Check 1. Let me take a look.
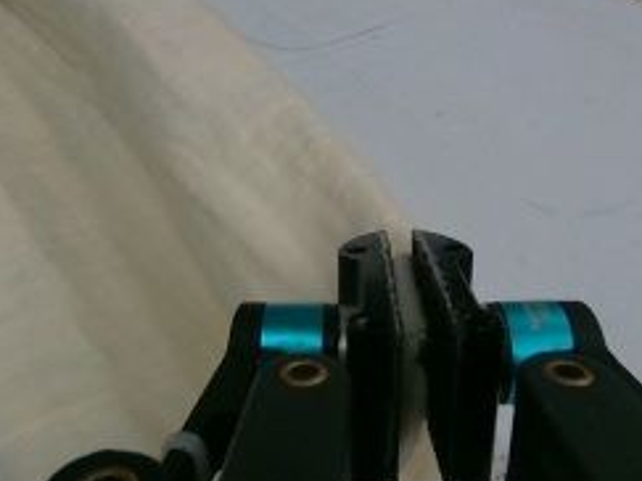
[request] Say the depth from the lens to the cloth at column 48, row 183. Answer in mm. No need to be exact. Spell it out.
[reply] one hundred seventy-nine millimetres
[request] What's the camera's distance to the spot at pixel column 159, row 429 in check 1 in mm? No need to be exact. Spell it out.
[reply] one hundred thirty-five millimetres
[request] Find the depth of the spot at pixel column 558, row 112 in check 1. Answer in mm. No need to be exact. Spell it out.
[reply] two hundred forty-five millimetres
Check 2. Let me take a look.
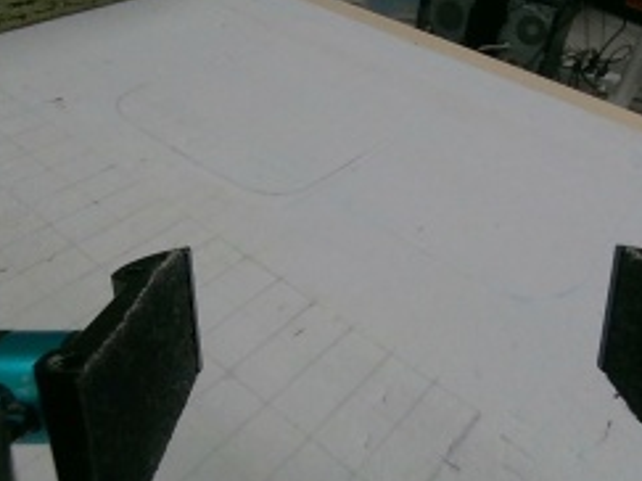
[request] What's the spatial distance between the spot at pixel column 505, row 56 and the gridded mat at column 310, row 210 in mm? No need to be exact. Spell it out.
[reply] one thousand five hundred ninety millimetres
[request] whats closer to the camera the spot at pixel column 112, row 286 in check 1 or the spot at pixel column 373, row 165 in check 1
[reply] the spot at pixel column 112, row 286 in check 1
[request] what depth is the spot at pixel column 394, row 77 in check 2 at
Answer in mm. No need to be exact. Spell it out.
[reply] four hundred millimetres
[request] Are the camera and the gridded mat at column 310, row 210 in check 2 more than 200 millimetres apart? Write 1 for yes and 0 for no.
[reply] 1
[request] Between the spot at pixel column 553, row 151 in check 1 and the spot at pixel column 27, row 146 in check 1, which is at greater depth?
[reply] the spot at pixel column 553, row 151 in check 1
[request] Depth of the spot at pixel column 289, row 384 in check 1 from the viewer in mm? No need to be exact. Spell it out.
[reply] sixty-six millimetres
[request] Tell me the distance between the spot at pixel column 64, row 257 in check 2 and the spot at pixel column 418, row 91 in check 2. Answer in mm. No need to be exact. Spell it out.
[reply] two hundred fifty millimetres
